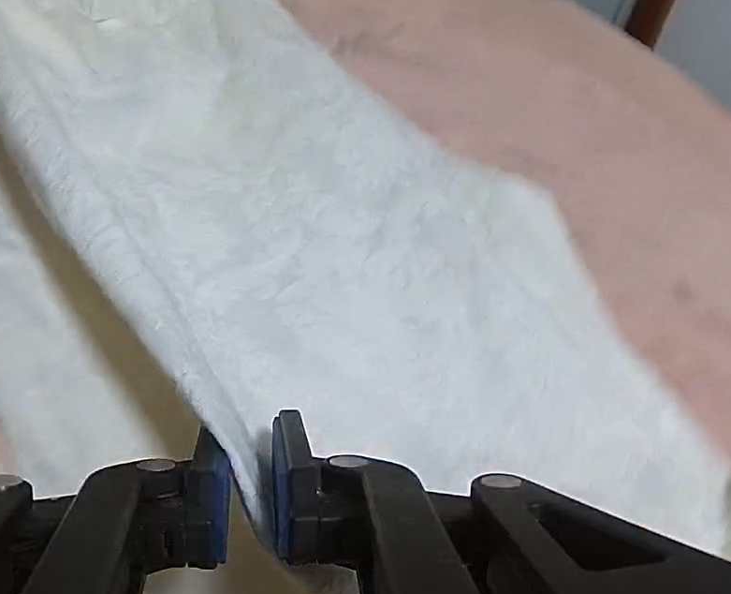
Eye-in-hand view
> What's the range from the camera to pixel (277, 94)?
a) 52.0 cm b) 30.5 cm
b
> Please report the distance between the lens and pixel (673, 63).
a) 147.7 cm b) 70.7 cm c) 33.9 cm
a
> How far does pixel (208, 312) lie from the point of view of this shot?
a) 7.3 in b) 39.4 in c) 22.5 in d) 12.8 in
a
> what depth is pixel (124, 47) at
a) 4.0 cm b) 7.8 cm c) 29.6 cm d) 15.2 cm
c
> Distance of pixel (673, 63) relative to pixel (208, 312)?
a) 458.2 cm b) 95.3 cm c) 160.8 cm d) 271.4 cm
c
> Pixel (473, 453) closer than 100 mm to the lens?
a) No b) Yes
a
